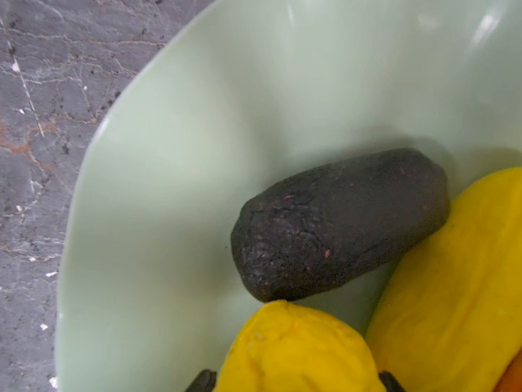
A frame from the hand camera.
If this photo were rotated 180 degrees, which would then sit nearer the top edge, the long yellow fruit at (472, 288) or the black oval fake fruit at (335, 221)?
the long yellow fruit
If someone said the black oval fake fruit at (335, 221) is to the right of the long yellow fruit at (472, 288) in this photo, would they be right?
no
Is pulling the black oval fake fruit at (335, 221) to the left in the photo a way to move it away from the long yellow fruit at (472, 288)?
yes
